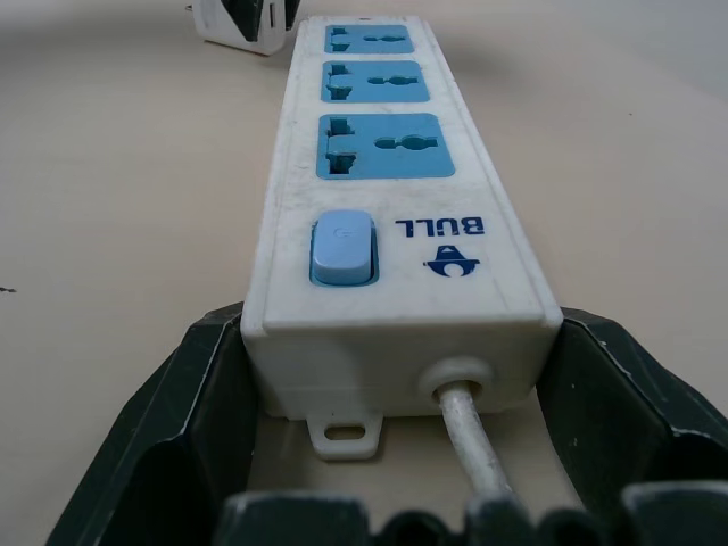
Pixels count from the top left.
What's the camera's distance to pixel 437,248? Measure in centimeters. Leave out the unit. 8.7
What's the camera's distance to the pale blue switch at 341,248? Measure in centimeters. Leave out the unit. 8.2
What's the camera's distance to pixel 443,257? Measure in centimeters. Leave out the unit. 8.5
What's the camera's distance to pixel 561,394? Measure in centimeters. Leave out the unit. 8.0
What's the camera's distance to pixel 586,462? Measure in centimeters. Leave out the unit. 7.5
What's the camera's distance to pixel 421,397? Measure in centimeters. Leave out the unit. 8.8
